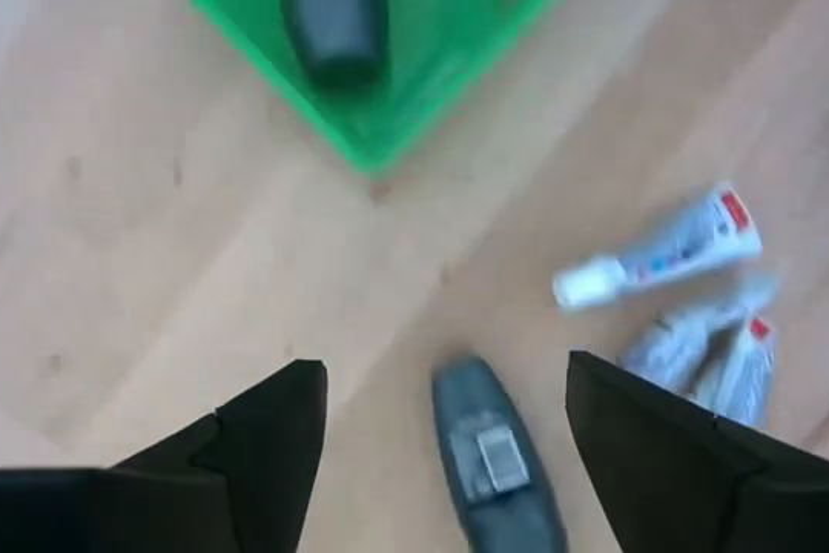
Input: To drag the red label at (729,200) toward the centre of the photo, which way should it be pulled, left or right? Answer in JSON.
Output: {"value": "left"}
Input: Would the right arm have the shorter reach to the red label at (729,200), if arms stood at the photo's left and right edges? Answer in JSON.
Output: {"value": "yes"}
